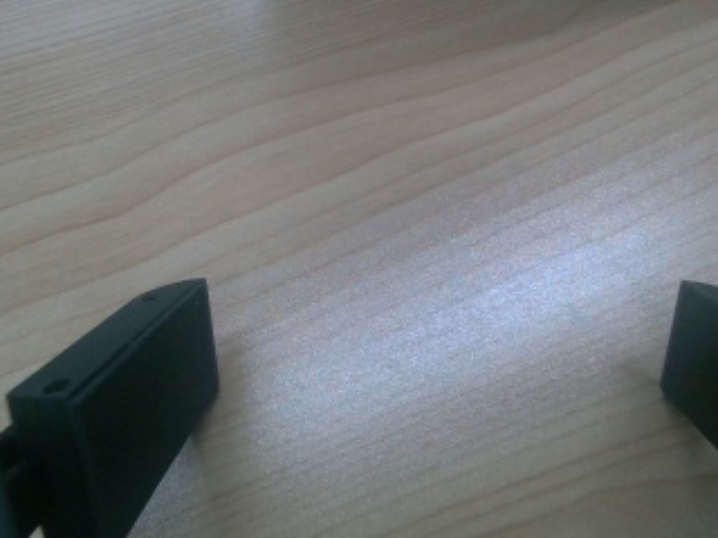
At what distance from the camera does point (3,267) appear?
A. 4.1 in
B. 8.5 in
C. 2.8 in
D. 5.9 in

D

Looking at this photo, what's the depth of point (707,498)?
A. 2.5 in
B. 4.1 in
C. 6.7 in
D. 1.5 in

B

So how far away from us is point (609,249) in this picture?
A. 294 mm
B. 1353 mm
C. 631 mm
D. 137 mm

D

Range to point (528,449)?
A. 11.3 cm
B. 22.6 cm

A

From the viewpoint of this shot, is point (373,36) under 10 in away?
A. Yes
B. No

A

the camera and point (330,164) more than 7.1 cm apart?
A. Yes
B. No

A

